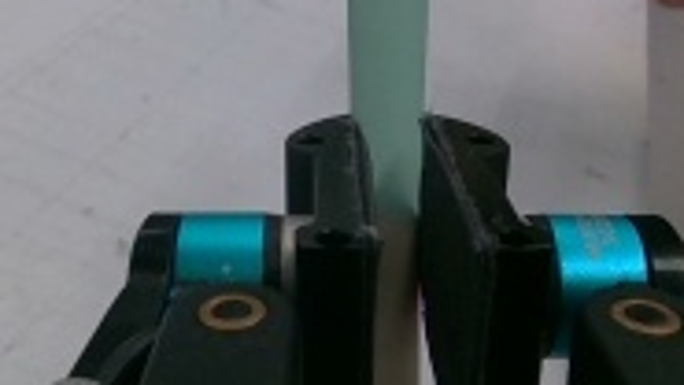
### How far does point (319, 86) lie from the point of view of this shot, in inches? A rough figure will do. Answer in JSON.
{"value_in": 14}

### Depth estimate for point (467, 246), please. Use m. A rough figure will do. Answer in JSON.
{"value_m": 0.08}

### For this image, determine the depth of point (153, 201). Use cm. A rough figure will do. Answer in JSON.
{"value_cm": 27}

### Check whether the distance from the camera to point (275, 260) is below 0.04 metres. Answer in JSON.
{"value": false}

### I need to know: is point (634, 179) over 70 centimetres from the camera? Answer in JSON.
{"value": false}

